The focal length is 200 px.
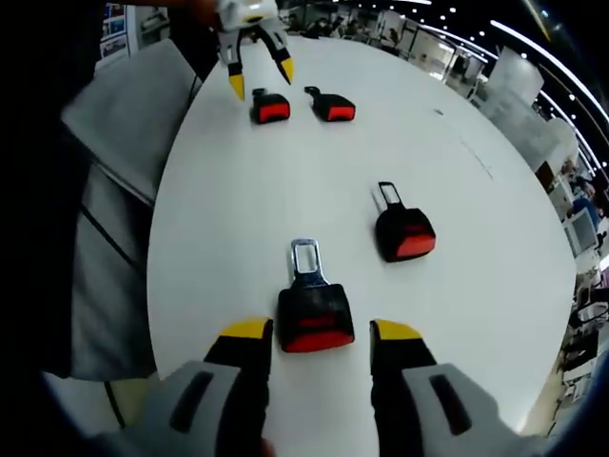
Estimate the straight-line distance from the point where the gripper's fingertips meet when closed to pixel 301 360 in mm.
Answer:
35

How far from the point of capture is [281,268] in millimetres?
163

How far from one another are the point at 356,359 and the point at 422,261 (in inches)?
4.45

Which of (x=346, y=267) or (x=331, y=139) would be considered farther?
(x=331, y=139)

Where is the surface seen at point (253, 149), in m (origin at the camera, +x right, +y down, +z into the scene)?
(-0.073, -0.106, 0.231)

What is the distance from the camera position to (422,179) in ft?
0.783

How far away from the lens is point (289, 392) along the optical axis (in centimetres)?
11.5

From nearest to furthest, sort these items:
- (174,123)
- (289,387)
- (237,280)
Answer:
(289,387) → (237,280) → (174,123)

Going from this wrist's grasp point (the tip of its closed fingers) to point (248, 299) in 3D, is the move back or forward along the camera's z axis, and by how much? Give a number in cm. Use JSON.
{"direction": "forward", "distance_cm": 2.2}

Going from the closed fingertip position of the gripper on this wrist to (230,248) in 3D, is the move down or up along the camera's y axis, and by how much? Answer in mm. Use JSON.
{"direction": "up", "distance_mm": 48}

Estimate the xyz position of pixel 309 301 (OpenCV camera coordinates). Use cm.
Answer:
(-0.1, 4.5, 13.0)

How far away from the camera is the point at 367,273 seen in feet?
0.551

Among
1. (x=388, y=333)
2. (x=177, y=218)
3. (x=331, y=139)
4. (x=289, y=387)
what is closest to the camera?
(x=388, y=333)

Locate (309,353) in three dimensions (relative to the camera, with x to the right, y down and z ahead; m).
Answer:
(-0.001, 0.090, 0.132)

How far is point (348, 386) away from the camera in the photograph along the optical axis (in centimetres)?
12.1

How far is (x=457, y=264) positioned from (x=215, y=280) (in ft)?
0.802

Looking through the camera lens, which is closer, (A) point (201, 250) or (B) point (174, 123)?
(A) point (201, 250)

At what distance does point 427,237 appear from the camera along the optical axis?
16.2 centimetres

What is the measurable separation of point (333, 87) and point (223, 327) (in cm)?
47.9

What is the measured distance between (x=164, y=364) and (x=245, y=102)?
1.299 feet

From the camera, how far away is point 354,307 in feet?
0.502

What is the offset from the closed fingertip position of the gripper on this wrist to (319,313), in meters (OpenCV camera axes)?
(0.001, -0.009, 0.000)

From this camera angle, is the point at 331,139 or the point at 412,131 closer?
the point at 331,139

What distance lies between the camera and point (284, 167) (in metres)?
0.218

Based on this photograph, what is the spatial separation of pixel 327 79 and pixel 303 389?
1.881 ft

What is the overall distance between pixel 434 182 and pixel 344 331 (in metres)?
0.236

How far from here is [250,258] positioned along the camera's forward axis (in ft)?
0.537
